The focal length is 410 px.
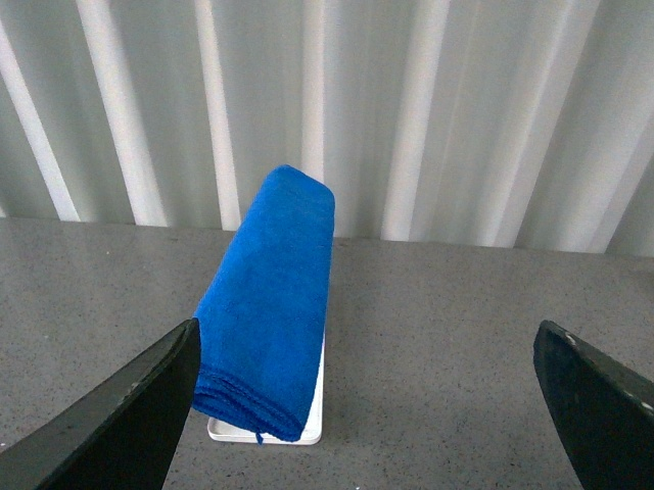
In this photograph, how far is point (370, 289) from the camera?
56.7 cm

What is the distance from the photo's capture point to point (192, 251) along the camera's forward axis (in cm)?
63.9

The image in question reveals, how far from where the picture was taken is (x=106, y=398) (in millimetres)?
71

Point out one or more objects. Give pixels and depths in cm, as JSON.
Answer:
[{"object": "towel", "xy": [272, 301], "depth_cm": 30.9}]

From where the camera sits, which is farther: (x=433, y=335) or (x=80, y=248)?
(x=80, y=248)

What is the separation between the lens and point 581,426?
0.274ft

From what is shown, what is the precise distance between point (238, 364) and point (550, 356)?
7.75 inches

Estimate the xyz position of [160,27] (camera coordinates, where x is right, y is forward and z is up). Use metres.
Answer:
(-0.222, 0.541, 0.300)

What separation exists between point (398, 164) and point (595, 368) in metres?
0.564

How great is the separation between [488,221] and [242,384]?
53.8 centimetres

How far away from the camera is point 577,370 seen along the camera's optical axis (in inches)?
3.30

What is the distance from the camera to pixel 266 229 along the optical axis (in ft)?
1.227

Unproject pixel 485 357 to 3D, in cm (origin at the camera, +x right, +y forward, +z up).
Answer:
(18.0, 46.0, -12.1)

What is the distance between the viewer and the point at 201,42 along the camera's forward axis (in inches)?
21.04

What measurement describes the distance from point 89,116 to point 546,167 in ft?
2.318

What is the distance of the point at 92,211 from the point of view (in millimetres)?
690
